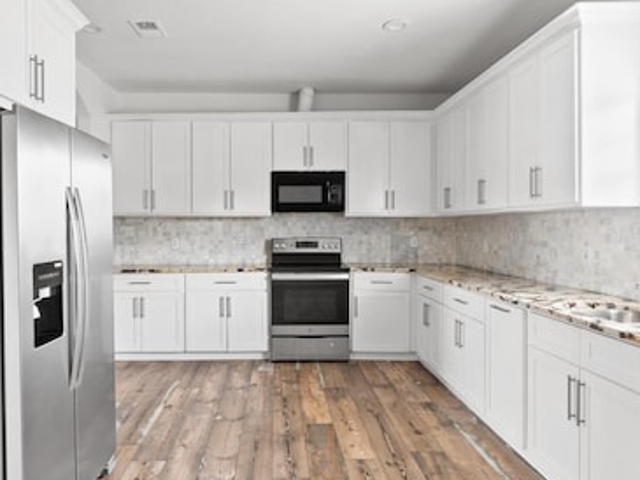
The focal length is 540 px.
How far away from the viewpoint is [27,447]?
1.83 m

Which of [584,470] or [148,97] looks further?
[148,97]

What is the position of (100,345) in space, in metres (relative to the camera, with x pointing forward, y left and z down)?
(2.53, 1.06, 0.51)

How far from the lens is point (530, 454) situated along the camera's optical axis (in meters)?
2.90

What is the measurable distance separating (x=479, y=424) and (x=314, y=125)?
311cm

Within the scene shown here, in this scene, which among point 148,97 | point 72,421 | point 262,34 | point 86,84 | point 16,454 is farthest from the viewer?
point 148,97

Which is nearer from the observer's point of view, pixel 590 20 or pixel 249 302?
pixel 590 20

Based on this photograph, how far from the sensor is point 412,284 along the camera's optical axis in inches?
203

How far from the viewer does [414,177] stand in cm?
538

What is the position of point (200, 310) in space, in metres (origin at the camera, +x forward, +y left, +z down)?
(5.04, 1.14, 0.67)

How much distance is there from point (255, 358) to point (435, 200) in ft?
7.62

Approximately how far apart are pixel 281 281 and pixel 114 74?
247 centimetres

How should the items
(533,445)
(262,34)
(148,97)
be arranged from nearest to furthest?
(533,445) < (262,34) < (148,97)

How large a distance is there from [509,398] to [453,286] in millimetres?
1107

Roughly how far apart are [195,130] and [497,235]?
9.73ft

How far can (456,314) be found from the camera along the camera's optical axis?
4.01m

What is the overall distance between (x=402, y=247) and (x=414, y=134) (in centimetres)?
119

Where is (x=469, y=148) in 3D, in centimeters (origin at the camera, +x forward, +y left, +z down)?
(449, -120, -76)

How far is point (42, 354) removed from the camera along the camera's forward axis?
1.94m

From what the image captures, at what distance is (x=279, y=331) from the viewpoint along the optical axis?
5.03 m

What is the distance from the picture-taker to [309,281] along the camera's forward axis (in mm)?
5064

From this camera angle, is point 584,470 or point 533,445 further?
point 533,445

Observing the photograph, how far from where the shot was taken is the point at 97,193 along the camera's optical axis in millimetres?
2500
